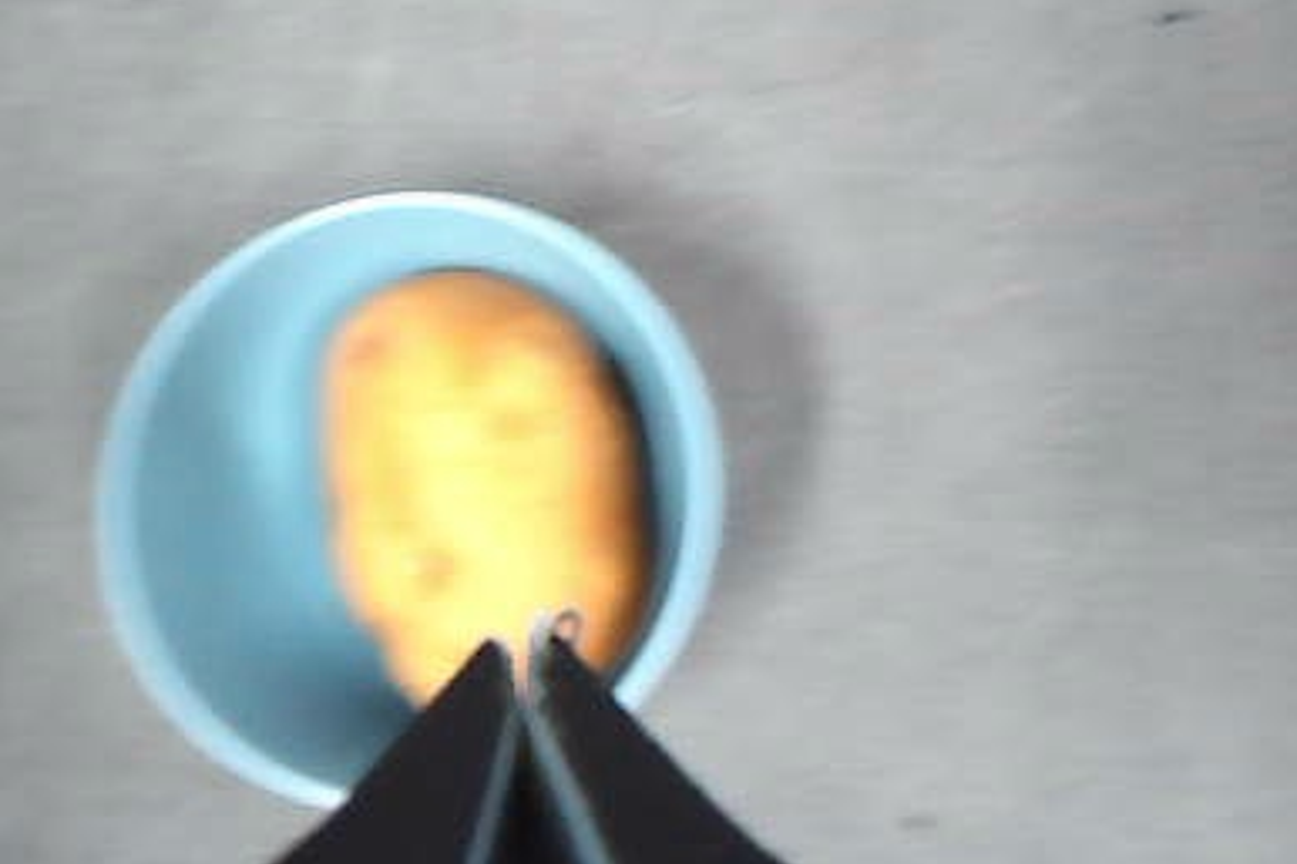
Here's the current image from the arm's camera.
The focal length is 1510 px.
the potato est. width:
6.2 centimetres
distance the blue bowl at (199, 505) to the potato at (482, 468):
7.2 centimetres
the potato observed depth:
28.7 centimetres
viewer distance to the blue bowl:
32.3 centimetres
